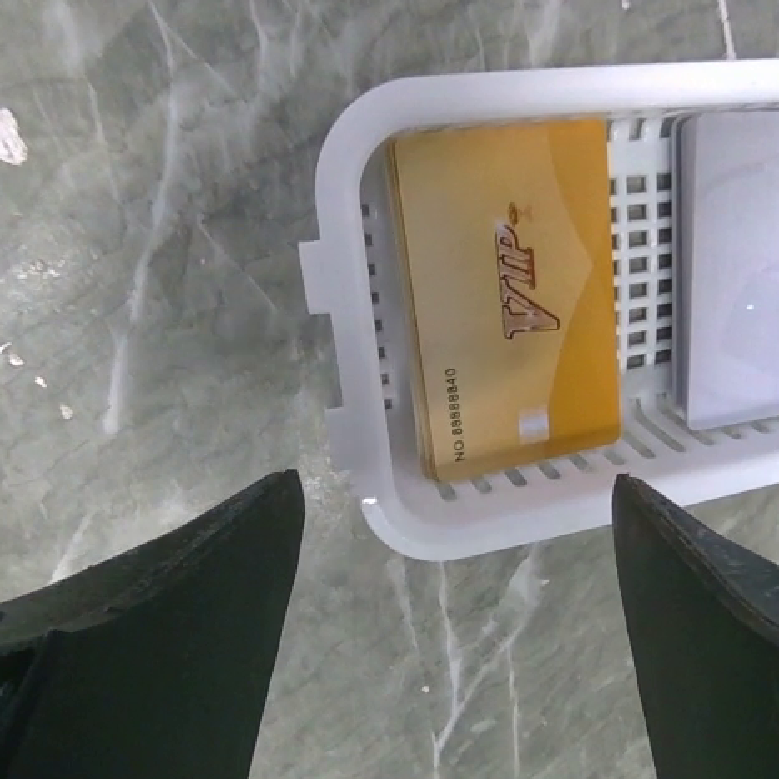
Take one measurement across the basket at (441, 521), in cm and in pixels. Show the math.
Physical size ≈ 10.8 cm
Edges: (742, 62), (765, 484)
Size in the image = sqrt((765 - 742)^2 + (484 - 62)^2) = 423 px
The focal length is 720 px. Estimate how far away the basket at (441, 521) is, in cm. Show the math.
Distance = focal length * physical size / size in the image = 720 * 10.8 / 423 = 18.4 cm
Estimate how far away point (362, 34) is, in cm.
16.9
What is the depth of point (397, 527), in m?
0.166
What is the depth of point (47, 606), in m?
0.080
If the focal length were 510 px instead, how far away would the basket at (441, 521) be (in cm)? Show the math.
Distance = focal length * physical size / size in the image = 510 * 10.8 / 423 = 13.0 cm
